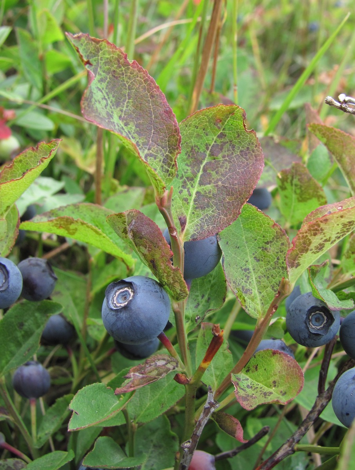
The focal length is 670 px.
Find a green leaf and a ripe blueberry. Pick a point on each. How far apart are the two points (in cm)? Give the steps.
Green leaf: pixel (130, 106), depth ≈ 8.4 cm
Ripe blueberry: pixel (135, 310), depth ≈ 8.3 cm
Offset across the image ≈ 2.5 cm
Depth offset = 8.4 − 8.3 = 0.1 cm
Distance = √(offset across the image² + depth offset²) = √(2.5² + 0.1²) = 2.5 cm
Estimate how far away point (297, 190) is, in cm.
12.1
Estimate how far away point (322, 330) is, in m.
0.090
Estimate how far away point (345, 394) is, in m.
0.087
